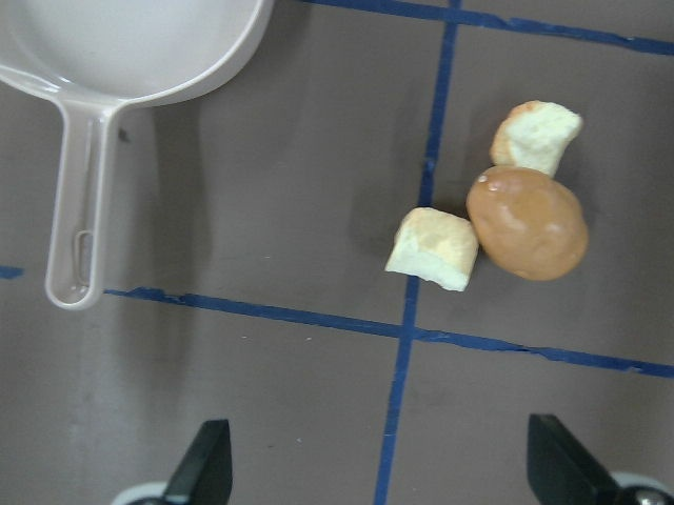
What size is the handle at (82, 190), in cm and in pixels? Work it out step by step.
Physical span: about 13.3 cm
Edge pixels: (73, 308), (89, 104)
Span in the image = sqrt((89 - 73)^2 + (308 - 104)^2) = 205 px
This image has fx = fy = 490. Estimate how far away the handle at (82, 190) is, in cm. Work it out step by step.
Depth = focal length * physical span / span in the image = 490 * 13.3 / 205 = 31.8 cm
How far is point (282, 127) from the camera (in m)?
0.353
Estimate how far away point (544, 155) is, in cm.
32.2
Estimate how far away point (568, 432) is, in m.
0.132
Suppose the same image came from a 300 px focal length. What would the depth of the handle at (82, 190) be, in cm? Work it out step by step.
Depth = focal length * physical span / span in the image = 300 * 13.3 / 205 = 19.5 cm
